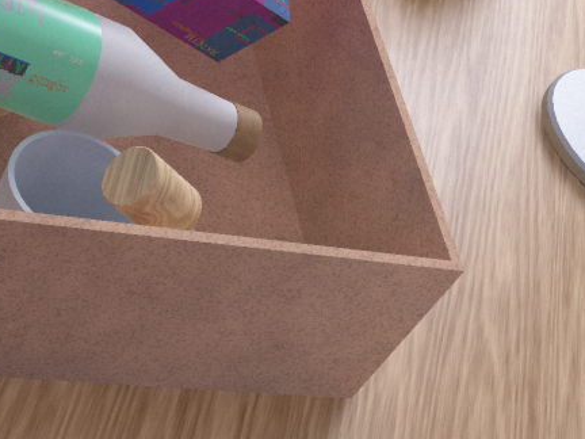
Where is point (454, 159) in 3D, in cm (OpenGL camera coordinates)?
(11.0, 4.1, -89.4)

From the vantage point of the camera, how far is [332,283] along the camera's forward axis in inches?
24.55

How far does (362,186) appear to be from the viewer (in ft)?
2.371

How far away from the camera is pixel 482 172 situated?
0.898 metres

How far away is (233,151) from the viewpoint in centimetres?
69.9

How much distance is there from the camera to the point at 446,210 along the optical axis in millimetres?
856

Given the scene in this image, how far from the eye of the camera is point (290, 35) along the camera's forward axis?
0.822 meters

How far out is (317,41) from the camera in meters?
0.788

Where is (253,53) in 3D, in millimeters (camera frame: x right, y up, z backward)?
(-26, 110, -867)

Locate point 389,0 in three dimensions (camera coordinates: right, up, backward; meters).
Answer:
(0.073, 0.164, -0.982)

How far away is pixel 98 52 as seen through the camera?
0.619 metres

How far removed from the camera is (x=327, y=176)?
76.0 cm
